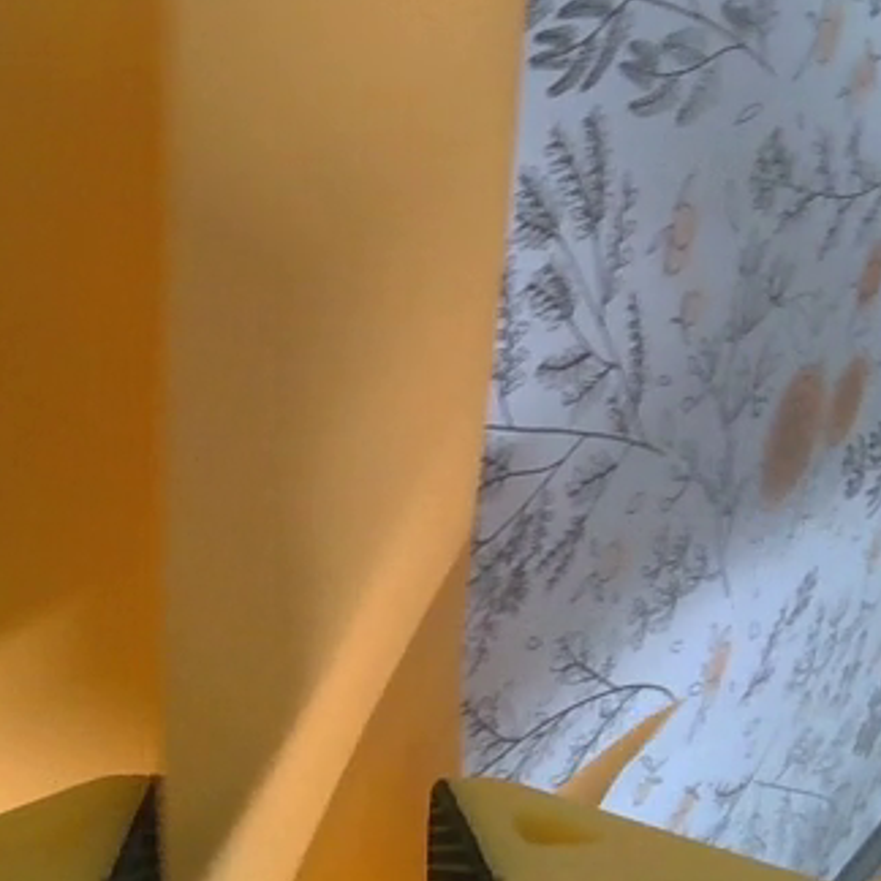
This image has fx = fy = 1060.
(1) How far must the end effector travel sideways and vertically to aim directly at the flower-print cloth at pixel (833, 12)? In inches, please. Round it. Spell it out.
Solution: right five inches, up two inches
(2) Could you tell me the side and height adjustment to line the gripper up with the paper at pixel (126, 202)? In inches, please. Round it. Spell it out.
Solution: left one inch, up two inches
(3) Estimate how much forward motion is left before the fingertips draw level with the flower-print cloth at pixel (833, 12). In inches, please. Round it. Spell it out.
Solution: seven inches
